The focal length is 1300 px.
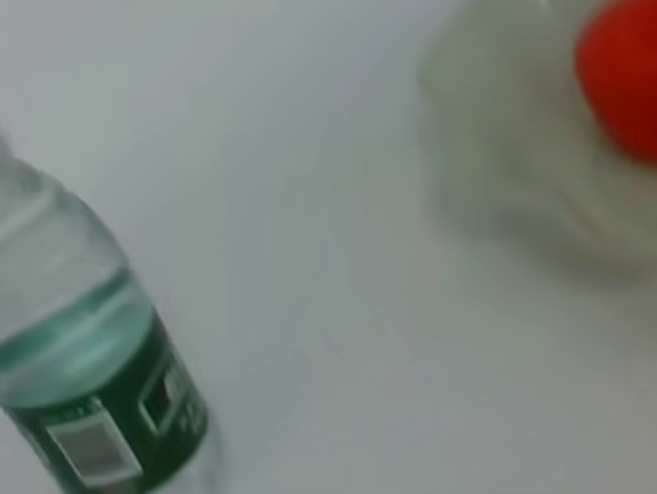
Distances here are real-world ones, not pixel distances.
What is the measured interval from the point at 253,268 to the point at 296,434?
0.102 metres

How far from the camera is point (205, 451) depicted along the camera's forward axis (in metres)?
0.452

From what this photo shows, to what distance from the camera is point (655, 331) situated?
1.514 feet

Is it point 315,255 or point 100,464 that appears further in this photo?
point 315,255

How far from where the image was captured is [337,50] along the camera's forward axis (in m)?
0.671

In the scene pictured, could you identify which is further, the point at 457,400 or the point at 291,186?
the point at 291,186

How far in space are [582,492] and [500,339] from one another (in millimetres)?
78

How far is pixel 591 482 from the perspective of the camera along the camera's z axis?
0.423m

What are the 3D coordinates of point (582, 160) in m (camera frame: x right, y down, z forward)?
(0.104, -0.035, 0.535)

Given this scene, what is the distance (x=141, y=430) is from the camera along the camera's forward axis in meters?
0.420

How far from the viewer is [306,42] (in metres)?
0.686

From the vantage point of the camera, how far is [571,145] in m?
0.541

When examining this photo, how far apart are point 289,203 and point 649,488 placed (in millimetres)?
227

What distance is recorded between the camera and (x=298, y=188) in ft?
1.938

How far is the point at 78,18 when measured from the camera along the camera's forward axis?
792 millimetres

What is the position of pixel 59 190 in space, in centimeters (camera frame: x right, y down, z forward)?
(-8.1, -1.7, 39.2)

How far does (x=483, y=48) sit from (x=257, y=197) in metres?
0.124

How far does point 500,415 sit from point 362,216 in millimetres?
136

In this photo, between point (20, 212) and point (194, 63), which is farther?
point (194, 63)

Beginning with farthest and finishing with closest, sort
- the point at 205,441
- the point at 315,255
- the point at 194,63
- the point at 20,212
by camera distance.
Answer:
1. the point at 194,63
2. the point at 315,255
3. the point at 205,441
4. the point at 20,212

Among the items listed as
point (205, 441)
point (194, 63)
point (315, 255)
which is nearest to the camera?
point (205, 441)

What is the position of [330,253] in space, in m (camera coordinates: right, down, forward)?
(0.001, 0.003, 0.549)

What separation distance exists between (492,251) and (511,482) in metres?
0.115
